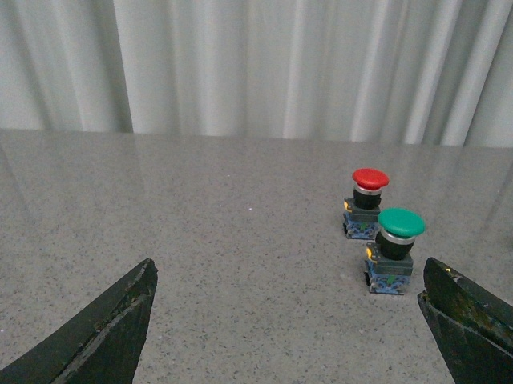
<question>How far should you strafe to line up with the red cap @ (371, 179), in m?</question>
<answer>right by 0.114</answer>
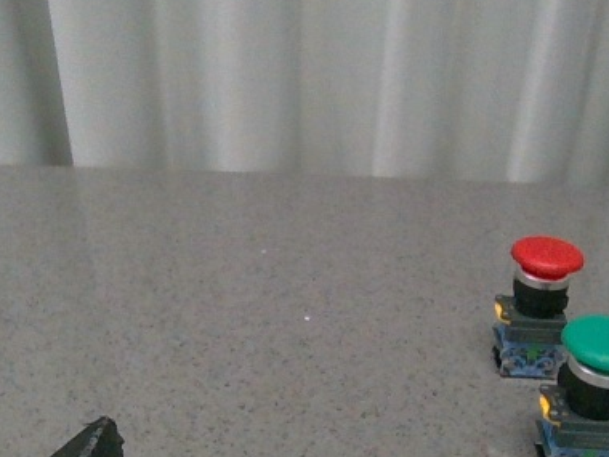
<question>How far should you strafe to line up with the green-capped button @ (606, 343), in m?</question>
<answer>right by 0.111</answer>
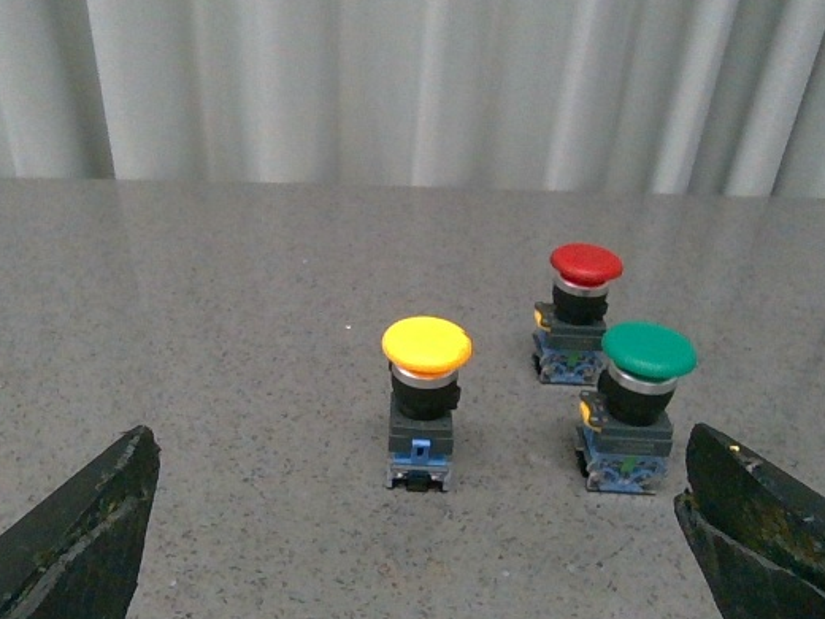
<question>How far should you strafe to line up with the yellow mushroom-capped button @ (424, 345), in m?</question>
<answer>right by 0.021</answer>
